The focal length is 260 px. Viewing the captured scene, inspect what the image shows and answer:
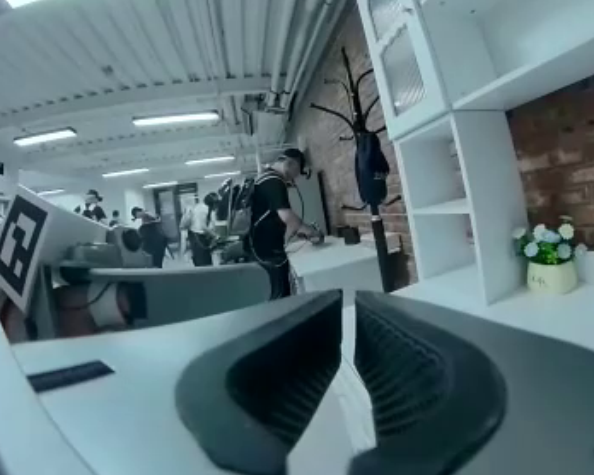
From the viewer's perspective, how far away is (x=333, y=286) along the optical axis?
1.418m

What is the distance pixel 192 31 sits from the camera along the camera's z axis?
6.466 ft

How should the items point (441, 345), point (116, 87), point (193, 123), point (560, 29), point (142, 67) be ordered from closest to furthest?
point (441, 345)
point (560, 29)
point (142, 67)
point (116, 87)
point (193, 123)

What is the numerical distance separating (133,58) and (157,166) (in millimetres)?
1702

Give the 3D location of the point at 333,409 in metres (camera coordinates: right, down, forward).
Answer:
(0.069, 0.402, 0.575)

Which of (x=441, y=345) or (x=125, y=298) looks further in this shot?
(x=125, y=298)

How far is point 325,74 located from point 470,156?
2.104 metres

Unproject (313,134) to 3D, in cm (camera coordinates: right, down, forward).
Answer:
(16.6, -120.8, 288.1)

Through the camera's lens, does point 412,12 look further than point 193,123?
No

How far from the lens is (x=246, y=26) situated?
2.005 metres

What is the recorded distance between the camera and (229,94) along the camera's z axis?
10.307ft

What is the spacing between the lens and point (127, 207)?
12.473ft

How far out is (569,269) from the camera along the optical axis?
0.426 m

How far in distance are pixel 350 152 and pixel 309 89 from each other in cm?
128.9

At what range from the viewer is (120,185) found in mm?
3758

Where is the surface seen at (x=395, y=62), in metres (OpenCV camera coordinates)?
(0.295, -0.540, 0.640)

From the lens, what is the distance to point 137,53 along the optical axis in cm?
216.9

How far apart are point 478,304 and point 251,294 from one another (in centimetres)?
67.0

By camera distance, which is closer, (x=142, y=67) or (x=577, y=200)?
(x=577, y=200)

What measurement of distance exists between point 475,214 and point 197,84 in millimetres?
3575

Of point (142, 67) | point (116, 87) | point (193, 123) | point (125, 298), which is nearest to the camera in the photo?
point (125, 298)

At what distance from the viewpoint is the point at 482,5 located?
0.415 m

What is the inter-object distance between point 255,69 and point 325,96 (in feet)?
4.278
